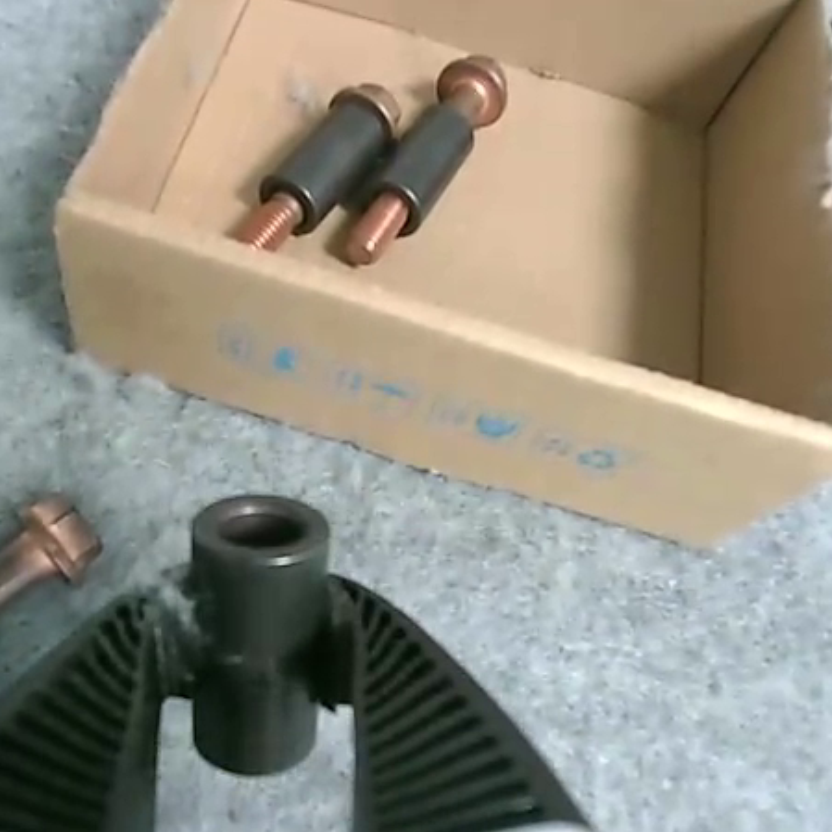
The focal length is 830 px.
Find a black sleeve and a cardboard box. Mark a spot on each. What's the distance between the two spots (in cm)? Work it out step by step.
Black sleeve: pixel (258, 612), depth ~ 10.8 cm
Cardboard box: pixel (428, 416), depth ~ 17.2 cm
Gap across the image ~ 4.2 cm
Depth gap = 17.2 - 10.8 = 6.4 cm
Total distance = sqrt(gap across the image**2 + depth gap**2) = sqrt(4.2**2 + 6.4**2) = 7.7 cm
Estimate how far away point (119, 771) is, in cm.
8.7
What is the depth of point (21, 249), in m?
0.202
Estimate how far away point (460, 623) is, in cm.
17.7
